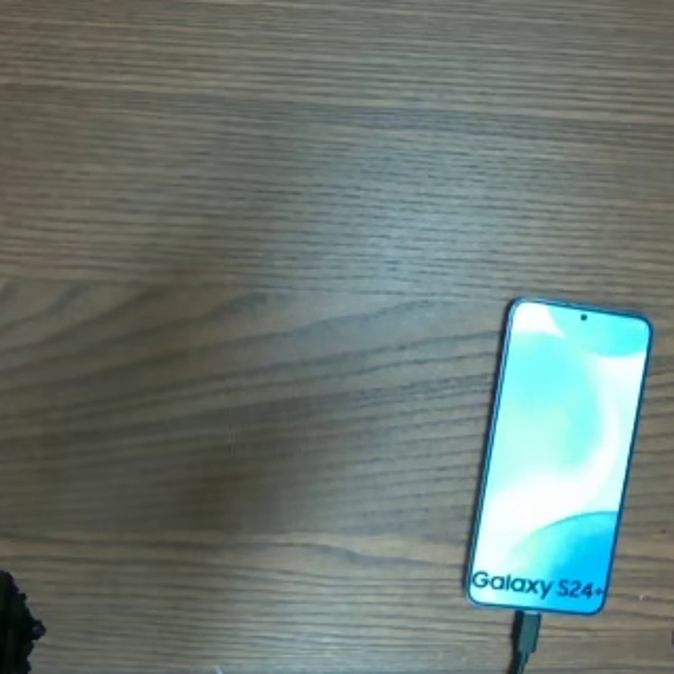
To pick up the phone, how wide is it across? In mm, please. Just the number.
74

From end to end, how long is the phone? In mm, please. Just the number.
158

How far do you reckon the phone seen at (562, 456) is from the connector seen at (524, 634)? In mm, please. Just the number.
96

